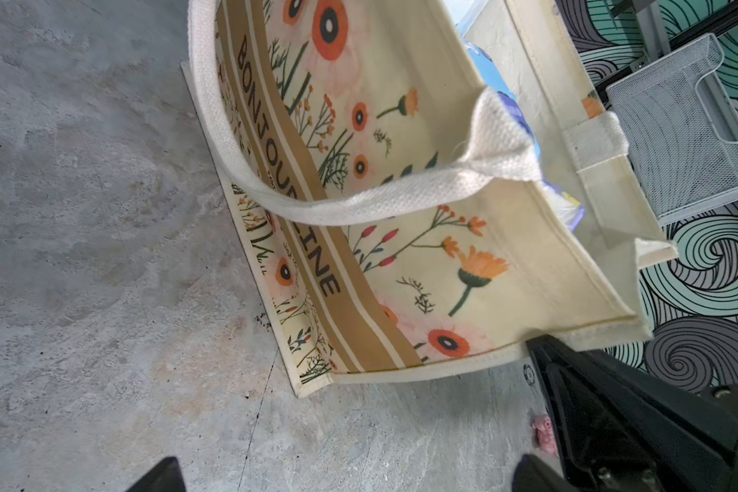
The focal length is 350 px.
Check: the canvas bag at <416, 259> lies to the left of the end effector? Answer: No.
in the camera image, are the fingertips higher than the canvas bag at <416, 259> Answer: No.
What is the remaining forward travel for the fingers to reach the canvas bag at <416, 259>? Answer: About 11.0cm, forward only.
